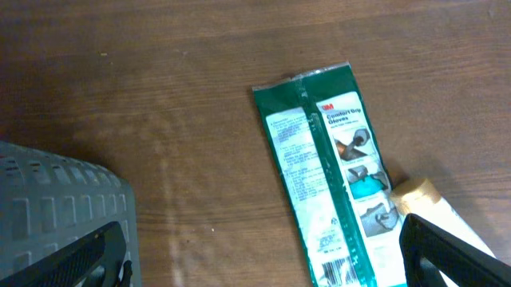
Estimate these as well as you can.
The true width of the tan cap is 4.7 centimetres.
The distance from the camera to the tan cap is 29.4 centimetres.
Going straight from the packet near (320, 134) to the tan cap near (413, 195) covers 12.8 centimetres.
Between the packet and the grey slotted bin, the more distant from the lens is the packet.
